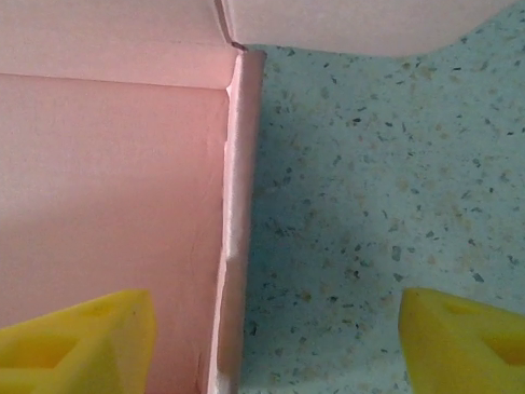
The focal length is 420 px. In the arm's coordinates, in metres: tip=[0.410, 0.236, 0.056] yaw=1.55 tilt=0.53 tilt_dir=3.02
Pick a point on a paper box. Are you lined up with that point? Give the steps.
Paper box: pixel (92, 85)
Going straight down, the gripper lands at: (267, 269)
Offset right in the image ≈ -0.056 m
Offset up in the image ≈ 0.060 m
Image right, in the arm's axes = (cos(yaw), sin(yaw)) = (cos(1.55), sin(1.55)) = (0.021, 1.000)
Image up, in the arm's axes = (-sin(yaw), cos(yaw)) = (-1.000, 0.021)
Move = offset right × image right + offset up × image up = -0.056 × (0.021, 1.000) + 0.060 × (-1.000, 0.021) = (-0.061, -0.055) m
Goal = tip + move = (0.410, 0.236) + (-0.061, -0.055) = (0.349, 0.181) m
Length of the move = √((-0.061)² + (-0.055)²) = 0.082 m
Lined up (within 0.02 m)? 0.082 ≥ 0.02, so no
